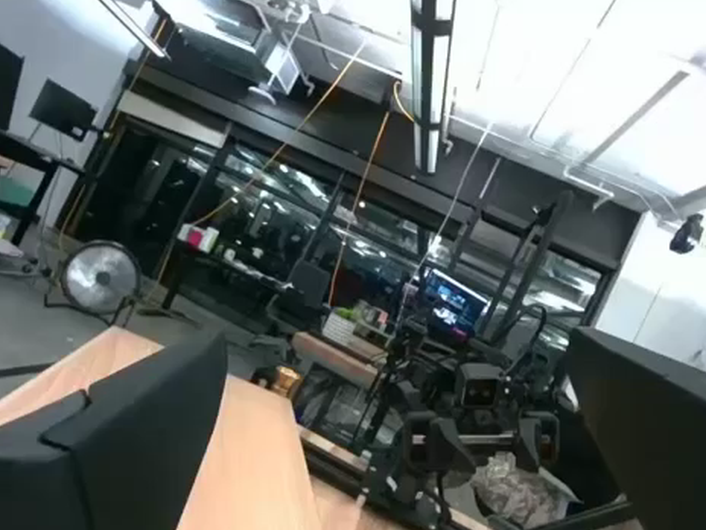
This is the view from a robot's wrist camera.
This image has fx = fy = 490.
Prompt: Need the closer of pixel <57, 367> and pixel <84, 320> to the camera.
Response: pixel <57, 367>

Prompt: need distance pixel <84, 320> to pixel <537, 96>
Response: ~3.8 meters

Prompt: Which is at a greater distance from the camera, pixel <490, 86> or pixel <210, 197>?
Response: pixel <210, 197>

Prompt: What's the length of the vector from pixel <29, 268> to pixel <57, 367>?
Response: ~4.1 meters

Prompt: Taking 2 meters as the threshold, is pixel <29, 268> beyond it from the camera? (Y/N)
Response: Y

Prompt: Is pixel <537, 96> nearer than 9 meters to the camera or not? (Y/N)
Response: Y

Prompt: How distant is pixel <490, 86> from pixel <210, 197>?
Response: ~2.9 meters

